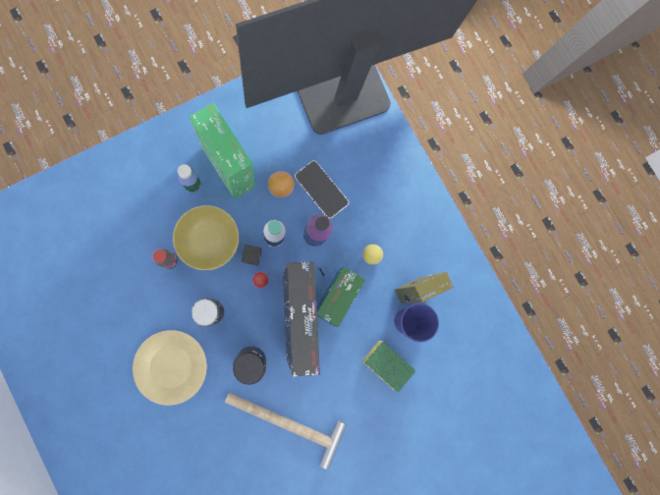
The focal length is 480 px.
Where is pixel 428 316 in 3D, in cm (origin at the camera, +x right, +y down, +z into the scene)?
(23.0, 16.3, 116.0)

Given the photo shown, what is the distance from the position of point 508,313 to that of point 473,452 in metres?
0.35

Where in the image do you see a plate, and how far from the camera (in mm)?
(169, 367), 1133 mm

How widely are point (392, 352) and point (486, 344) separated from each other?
25.3 centimetres

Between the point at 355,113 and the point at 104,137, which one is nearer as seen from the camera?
the point at 355,113

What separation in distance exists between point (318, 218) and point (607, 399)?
1631 millimetres

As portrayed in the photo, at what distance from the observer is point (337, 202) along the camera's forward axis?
123.2cm

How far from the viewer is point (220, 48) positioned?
6.581 feet

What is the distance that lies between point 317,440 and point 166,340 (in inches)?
16.92

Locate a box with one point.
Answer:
(223, 150)

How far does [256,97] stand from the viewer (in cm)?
107.7

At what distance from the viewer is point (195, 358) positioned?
1138 mm

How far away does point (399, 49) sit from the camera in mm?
1137

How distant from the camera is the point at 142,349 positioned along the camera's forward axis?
3.681 feet

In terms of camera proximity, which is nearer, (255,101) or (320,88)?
(255,101)

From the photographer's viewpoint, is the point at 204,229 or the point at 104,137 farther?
the point at 104,137

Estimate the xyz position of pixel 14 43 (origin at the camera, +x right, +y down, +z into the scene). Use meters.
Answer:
(-1.302, -0.842, 1.898)

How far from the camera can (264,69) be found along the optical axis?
964 millimetres

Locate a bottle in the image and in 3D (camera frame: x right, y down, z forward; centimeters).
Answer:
(165, 258), at (-37.1, 2.5, 106.4)

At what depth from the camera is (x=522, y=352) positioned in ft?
4.11
